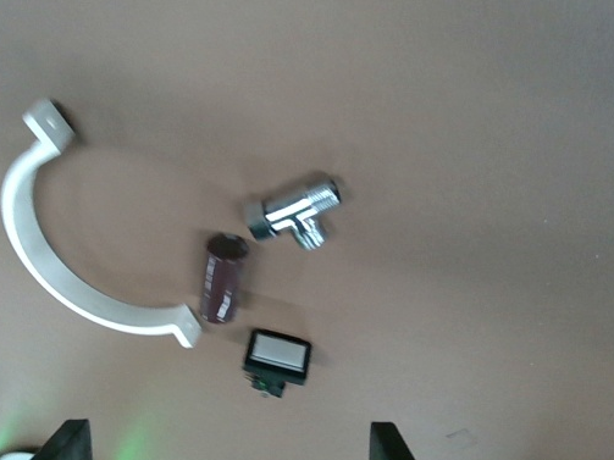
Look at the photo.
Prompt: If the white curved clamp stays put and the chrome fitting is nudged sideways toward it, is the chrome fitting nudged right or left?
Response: left

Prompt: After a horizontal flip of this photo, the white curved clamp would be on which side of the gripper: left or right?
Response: right

